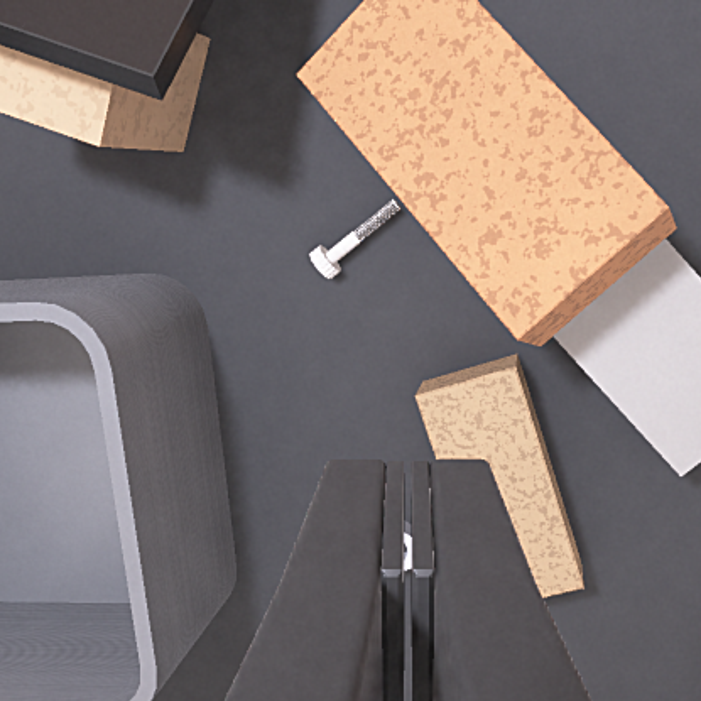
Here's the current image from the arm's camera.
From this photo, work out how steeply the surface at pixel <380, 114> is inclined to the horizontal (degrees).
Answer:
Approximately 19°.
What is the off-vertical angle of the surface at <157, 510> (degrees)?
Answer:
Approximately 0°.
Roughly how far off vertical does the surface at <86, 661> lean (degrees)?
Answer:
Approximately 0°.
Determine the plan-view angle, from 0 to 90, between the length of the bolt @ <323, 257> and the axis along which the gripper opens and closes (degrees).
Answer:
Approximately 38°.
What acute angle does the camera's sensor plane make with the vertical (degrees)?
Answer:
Approximately 73°.
